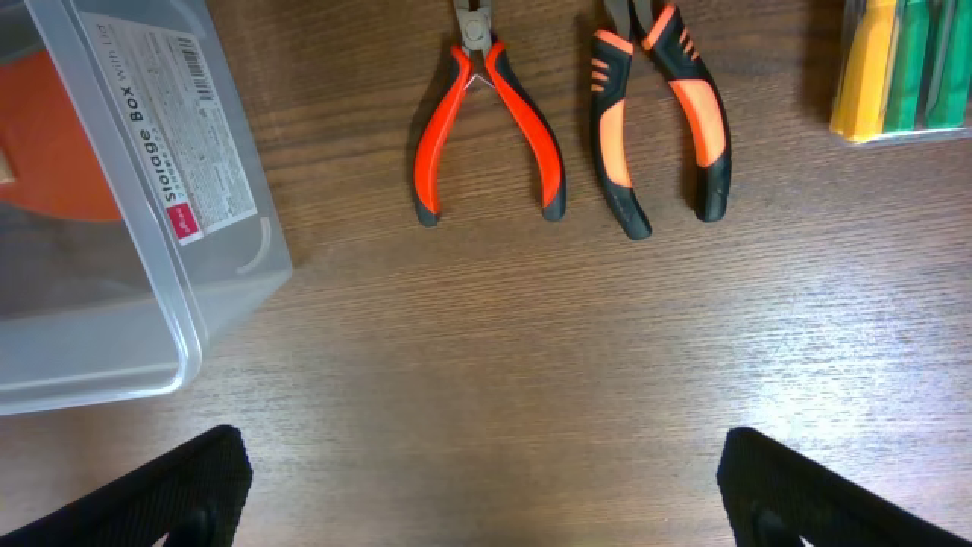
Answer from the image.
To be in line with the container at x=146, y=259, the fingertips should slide 11.7 cm left.
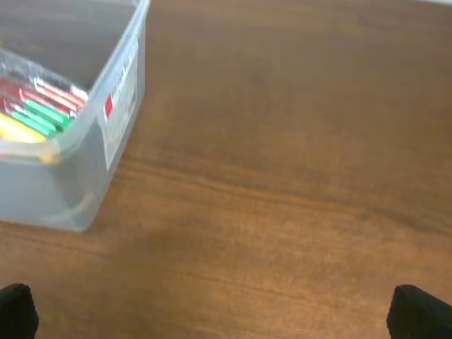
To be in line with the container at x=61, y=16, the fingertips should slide 13.3 cm left.
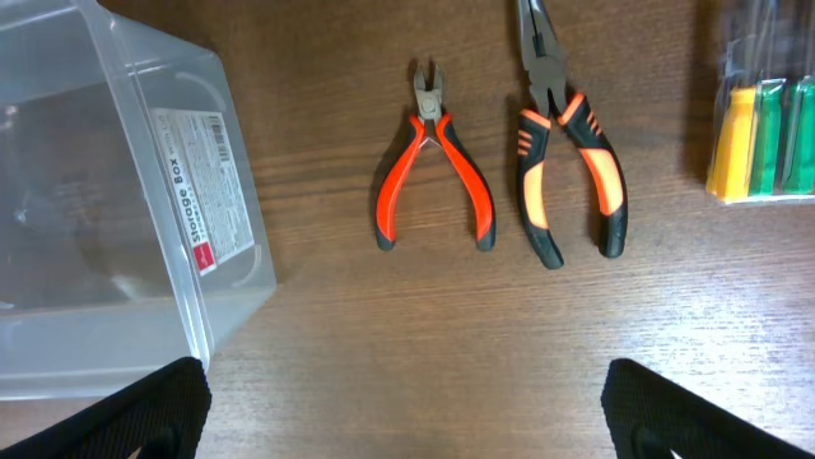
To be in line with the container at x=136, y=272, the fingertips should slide 20.5 cm left.
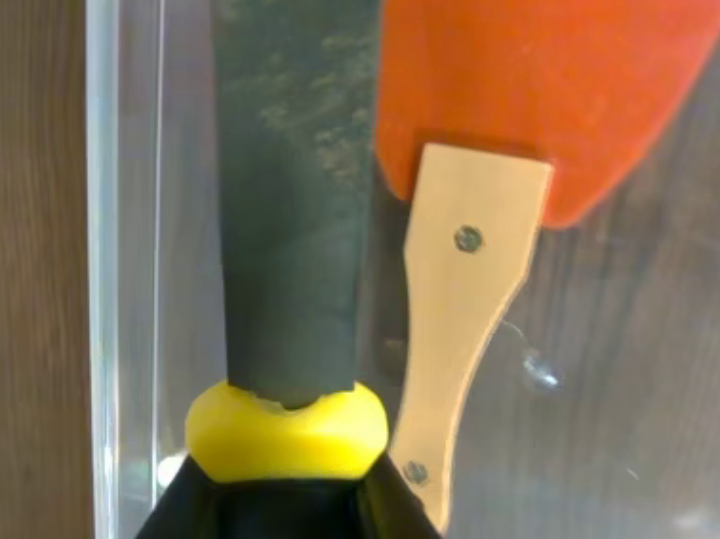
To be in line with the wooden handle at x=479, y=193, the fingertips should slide 5.3 cm right.
